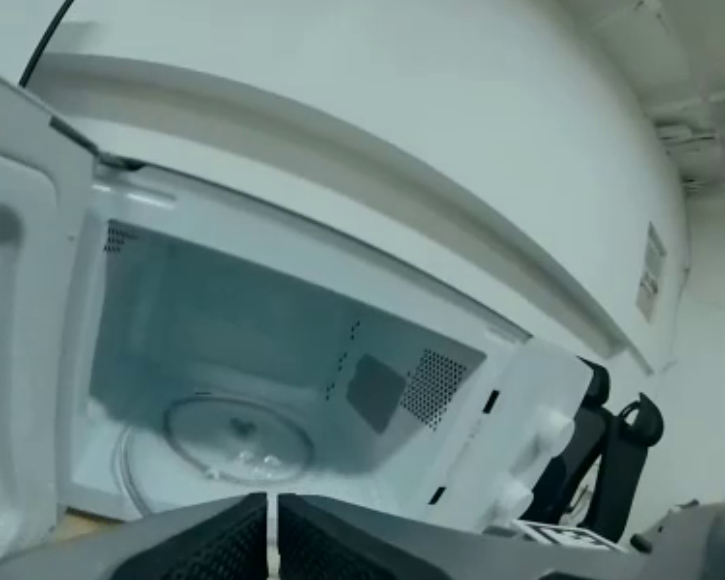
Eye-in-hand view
Input: How far is point (115, 182) from point (354, 292)?
(A) 14.7 centimetres
(B) 30.6 centimetres
Output: A
Input: Say the depth of point (354, 292).
(A) 37.4 centimetres
(B) 18.0 centimetres
Output: B
Input: In this picture, how far from the camera is point (368, 437)?
(A) 62.5 centimetres
(B) 8.3 centimetres
(C) 16.3 centimetres
(D) 31.9 centimetres
Output: D
Input: Hey, which is nearer the camera, point (385, 327) or point (115, 182)?
(A) point (385, 327)
(B) point (115, 182)
Output: B
Input: Need depth of point (41, 432) from the camera.
(A) 4.8 centimetres
(B) 12.8 centimetres
(C) 7.8 centimetres
Output: C
Input: Using depth, how far is point (41, 432) from point (368, 437)?
(A) 31.6 centimetres
(B) 57.2 centimetres
(C) 17.4 centimetres
(D) 103.5 centimetres
Output: A
